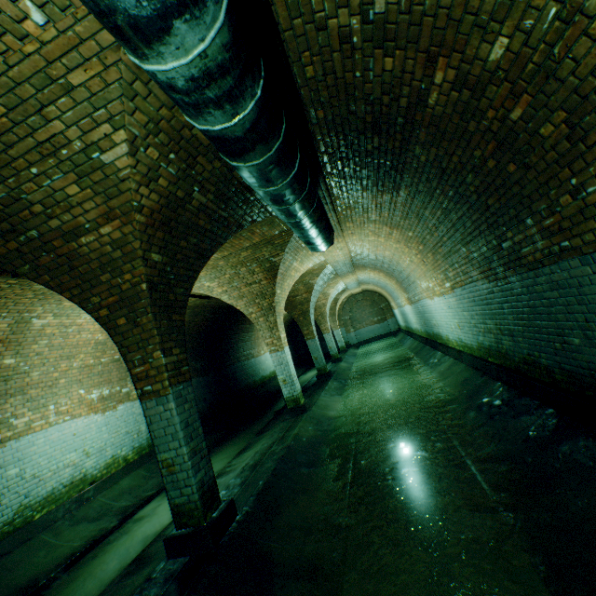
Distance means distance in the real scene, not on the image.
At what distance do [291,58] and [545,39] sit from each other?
1.92m

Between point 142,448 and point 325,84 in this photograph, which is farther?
point 142,448

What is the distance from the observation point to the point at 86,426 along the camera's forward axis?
759 centimetres

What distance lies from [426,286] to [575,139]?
7386 millimetres

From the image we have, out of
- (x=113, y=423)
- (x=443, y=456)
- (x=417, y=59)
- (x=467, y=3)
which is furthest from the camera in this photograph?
(x=113, y=423)

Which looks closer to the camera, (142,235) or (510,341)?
(142,235)

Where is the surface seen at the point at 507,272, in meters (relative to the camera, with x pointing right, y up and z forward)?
(2.90, 0.35, 4.13)

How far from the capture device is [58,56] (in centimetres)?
212

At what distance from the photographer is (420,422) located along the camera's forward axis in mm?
6191

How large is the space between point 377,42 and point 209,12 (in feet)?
5.92

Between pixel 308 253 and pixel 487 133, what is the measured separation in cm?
626

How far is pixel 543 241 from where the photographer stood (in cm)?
313

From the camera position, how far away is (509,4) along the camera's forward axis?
190cm

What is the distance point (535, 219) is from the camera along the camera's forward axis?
309cm

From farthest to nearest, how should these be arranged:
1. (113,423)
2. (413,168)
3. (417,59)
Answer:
(113,423) > (413,168) > (417,59)

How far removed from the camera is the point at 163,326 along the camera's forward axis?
3.87m

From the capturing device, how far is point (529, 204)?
10.1 ft

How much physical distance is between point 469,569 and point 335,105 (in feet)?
15.7

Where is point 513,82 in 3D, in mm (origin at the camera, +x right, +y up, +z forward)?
(1677, 1677, 2318)

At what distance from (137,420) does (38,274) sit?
7.08 metres

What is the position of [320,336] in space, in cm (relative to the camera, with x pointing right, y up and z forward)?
(219, -371, 2858)

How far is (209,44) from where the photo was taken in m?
1.47

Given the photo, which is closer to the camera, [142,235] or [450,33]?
[450,33]
